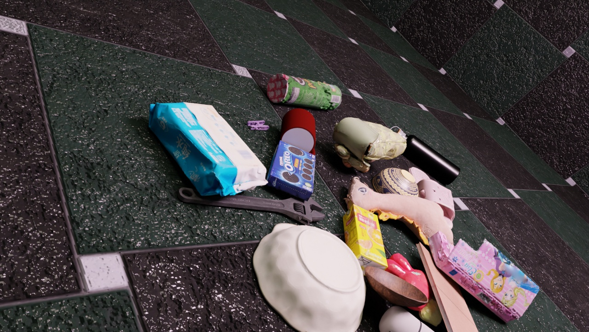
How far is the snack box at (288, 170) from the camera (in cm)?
79.7
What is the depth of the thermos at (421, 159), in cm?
123.6
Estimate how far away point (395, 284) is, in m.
0.63
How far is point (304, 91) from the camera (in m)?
1.05
